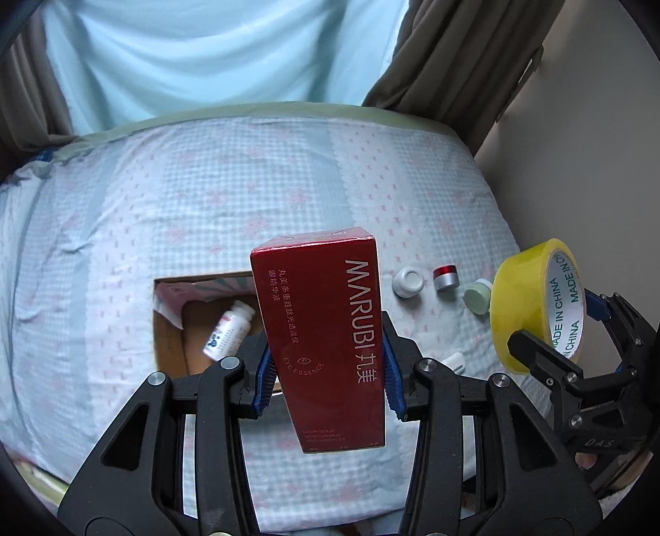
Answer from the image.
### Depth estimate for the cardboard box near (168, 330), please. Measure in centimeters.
Roughly 32.4 centimeters from the viewpoint.

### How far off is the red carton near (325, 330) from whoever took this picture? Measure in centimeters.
I'd estimate 8.5 centimeters.

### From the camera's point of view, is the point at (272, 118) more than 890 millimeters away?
No.

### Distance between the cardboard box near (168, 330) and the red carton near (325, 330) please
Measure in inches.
They're about 14.1 inches apart.

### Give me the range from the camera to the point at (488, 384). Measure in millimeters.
The depth is 66 millimeters.

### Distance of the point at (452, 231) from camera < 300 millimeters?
No.

